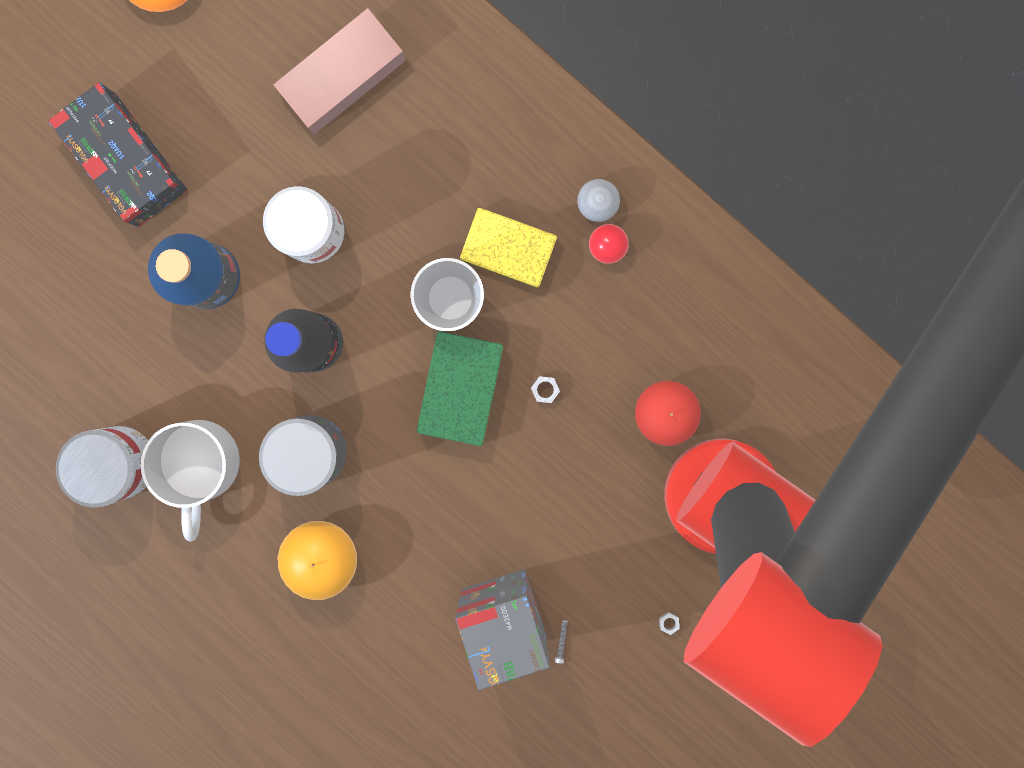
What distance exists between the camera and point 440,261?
1.586m

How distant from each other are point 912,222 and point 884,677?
94.5 cm

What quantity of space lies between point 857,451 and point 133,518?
2.807 ft

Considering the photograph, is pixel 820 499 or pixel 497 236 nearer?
pixel 820 499

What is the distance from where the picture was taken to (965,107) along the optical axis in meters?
2.423

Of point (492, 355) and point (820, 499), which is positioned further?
point (492, 355)

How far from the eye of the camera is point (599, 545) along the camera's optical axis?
1.677 m

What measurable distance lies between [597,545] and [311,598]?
0.967ft

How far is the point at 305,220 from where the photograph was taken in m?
1.550

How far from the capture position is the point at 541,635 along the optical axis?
1532 millimetres

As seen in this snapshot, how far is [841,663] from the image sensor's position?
1033 millimetres

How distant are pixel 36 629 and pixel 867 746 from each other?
0.860 meters

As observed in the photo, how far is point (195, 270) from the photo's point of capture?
5.000ft

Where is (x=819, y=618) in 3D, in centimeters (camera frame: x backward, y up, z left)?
(-104.3, -14.9, -19.6)

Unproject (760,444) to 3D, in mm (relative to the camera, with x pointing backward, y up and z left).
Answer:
(-1676, -62, -254)

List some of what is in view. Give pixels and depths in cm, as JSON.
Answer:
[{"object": "box", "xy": [117, 155], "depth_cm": 160.1}]

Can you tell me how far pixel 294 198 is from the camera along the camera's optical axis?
5.085 ft
